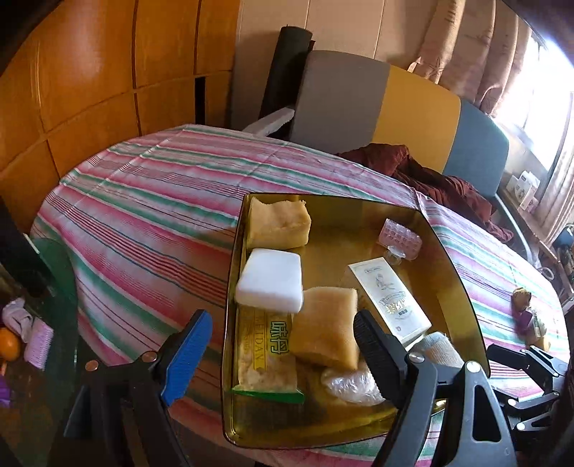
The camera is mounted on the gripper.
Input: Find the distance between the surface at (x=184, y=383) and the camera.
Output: It's roughly 0.072 meters from the lens.
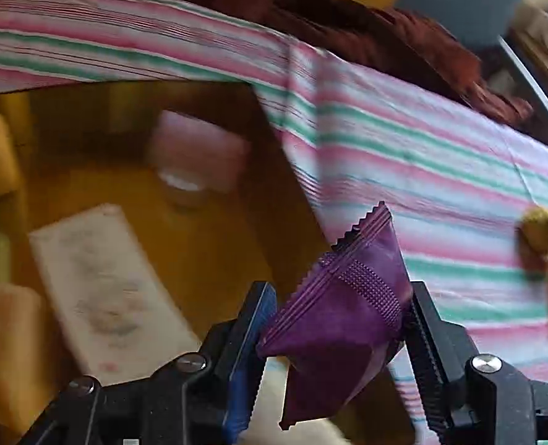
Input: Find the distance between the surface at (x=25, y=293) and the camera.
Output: It's roughly 0.152 meters from the lens.
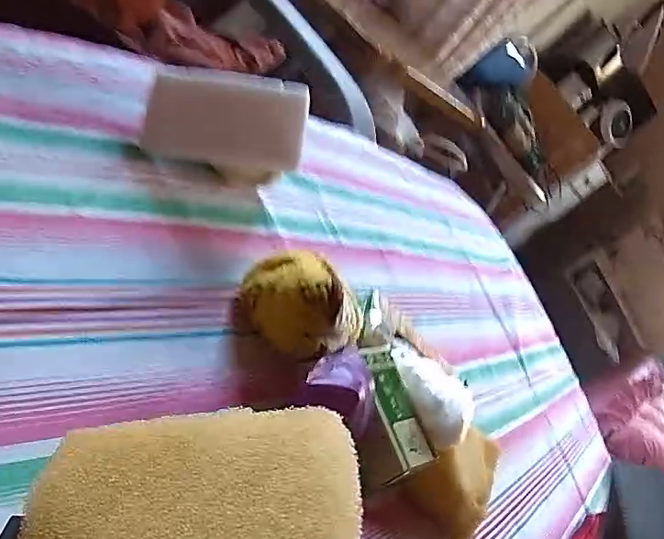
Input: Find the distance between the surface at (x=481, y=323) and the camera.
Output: It's roughly 0.564 meters from the lens.
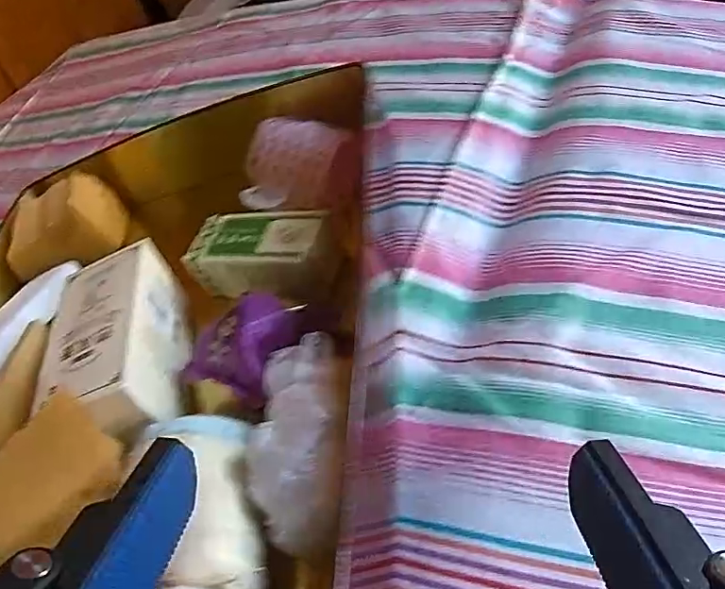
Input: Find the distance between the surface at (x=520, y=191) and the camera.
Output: It's roughly 0.289 meters from the lens.
